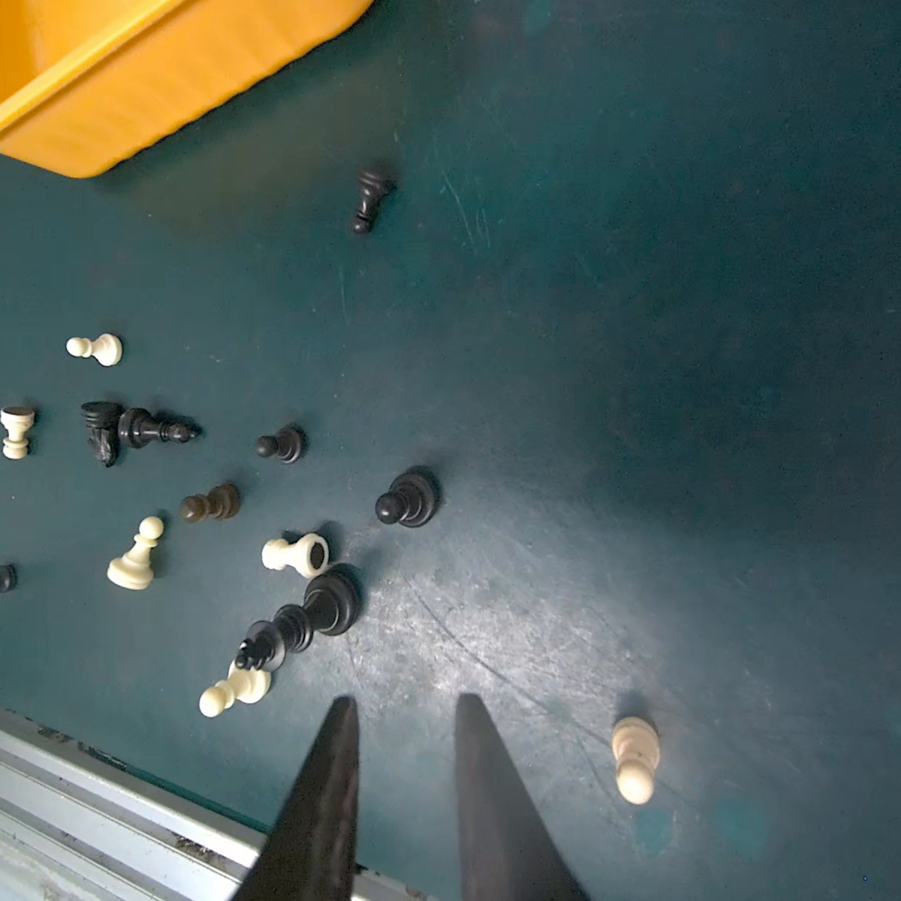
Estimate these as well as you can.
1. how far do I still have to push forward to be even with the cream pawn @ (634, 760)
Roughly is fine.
43 mm
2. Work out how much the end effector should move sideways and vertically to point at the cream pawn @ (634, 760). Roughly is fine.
79 mm to the right / 73 mm down
